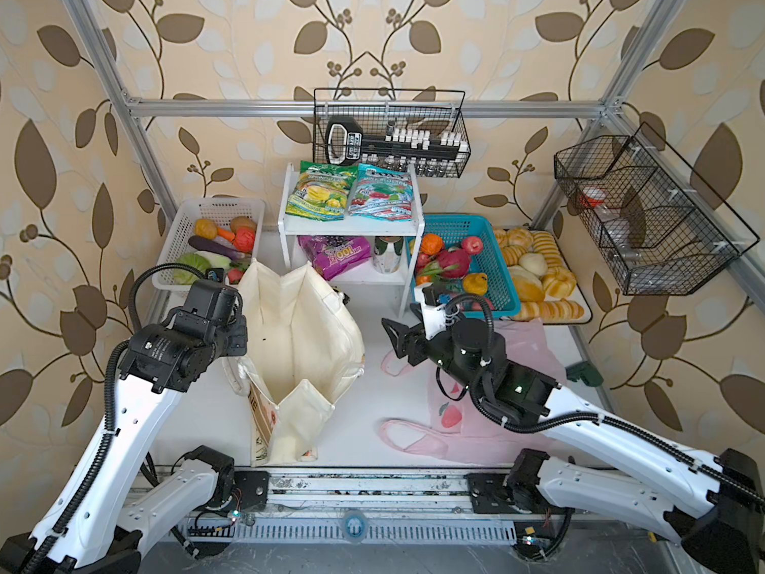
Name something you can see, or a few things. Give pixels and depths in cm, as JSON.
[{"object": "red tomato", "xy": [244, 240], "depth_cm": 109.1}, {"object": "orange fruit", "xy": [432, 243], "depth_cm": 104.8}, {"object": "pink dragon fruit", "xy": [455, 263], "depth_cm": 102.8}, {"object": "brown potato", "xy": [204, 228], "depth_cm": 114.0}]
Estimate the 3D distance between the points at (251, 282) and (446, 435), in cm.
52.0
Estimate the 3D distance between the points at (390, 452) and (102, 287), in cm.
74.8
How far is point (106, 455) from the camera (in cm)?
39.4
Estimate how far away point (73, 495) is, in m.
0.38
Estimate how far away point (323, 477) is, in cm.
78.0
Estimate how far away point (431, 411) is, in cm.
85.0
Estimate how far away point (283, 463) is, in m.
0.78
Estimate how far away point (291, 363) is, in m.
0.92
